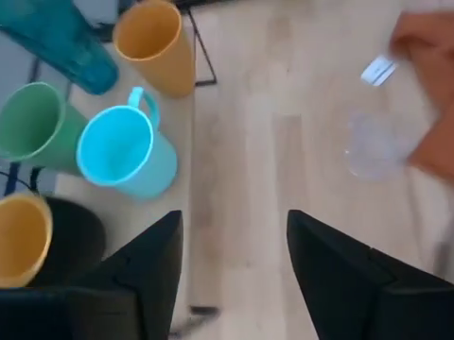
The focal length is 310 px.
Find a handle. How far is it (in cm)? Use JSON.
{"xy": [140, 94], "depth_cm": 32.9}
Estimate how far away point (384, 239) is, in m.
0.43
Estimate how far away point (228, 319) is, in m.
0.45
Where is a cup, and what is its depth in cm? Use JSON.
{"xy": [41, 124], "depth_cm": 32.9}
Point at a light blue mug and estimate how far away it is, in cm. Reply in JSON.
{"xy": [125, 156], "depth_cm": 35.2}
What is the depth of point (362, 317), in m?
0.06
